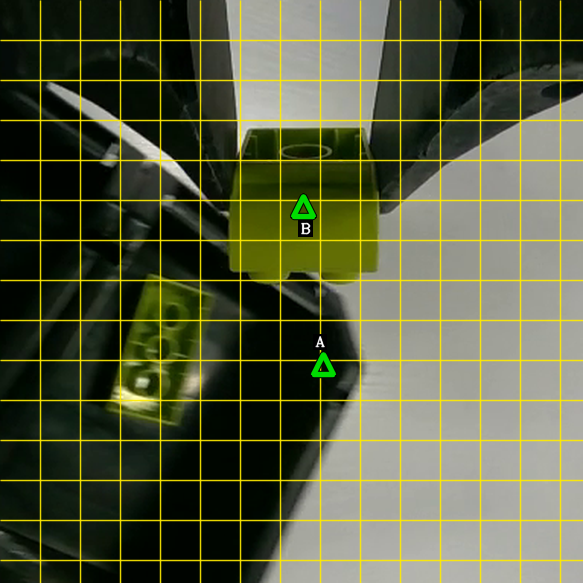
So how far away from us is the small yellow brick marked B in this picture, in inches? Depth: 5.1 in.
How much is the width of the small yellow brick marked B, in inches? I'd estimate 1.3 in.
